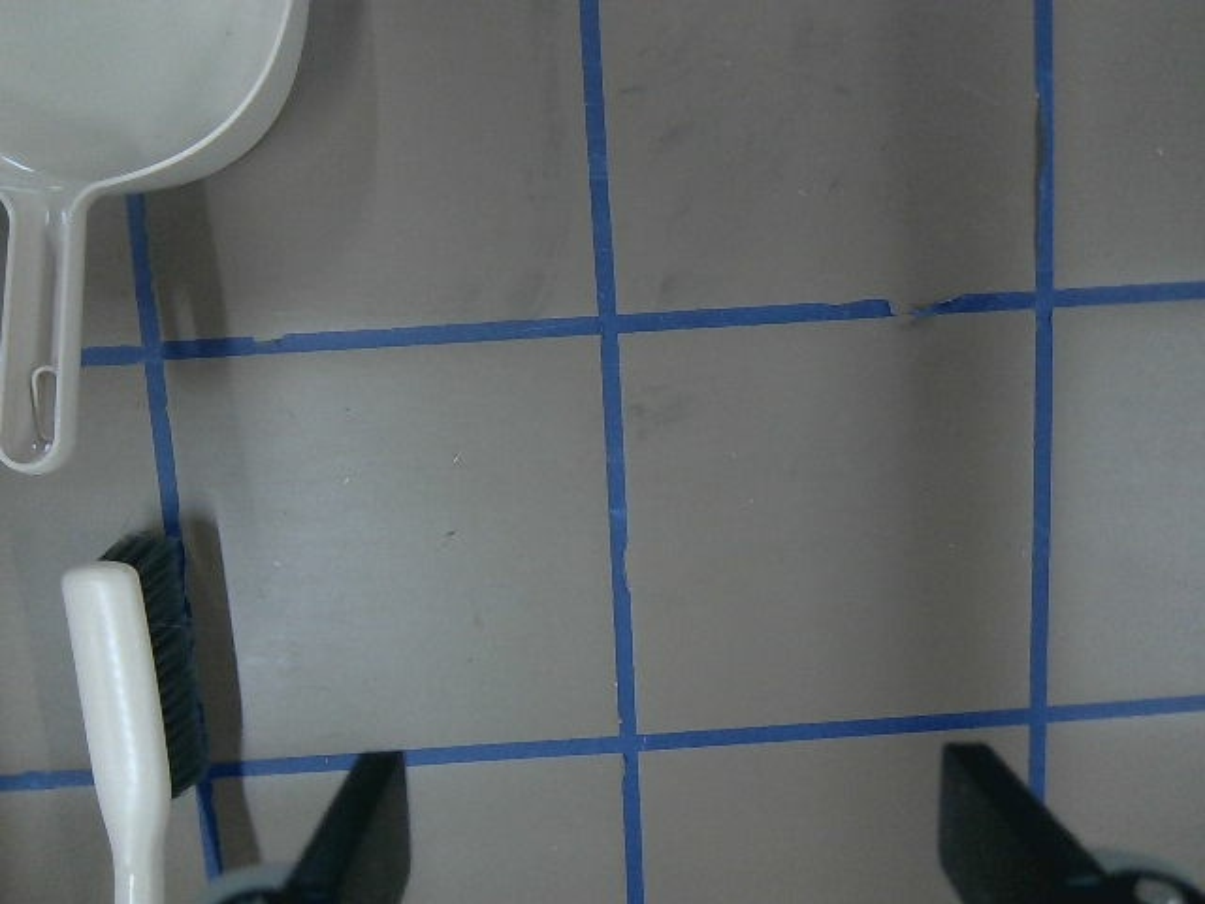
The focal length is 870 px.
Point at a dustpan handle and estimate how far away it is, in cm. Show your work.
Pixel: (44, 283)
Edge pixels: (44, 194), (44, 471)
Apparent size = 471 - 194 = 277 px
Actual size ~ 12.5 cm
Distance = focal length * actual size / apparent size = 870 * 12.5 / 277 = 39.3 cm
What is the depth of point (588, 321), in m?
0.47
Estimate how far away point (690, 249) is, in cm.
46.7
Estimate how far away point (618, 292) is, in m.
0.47
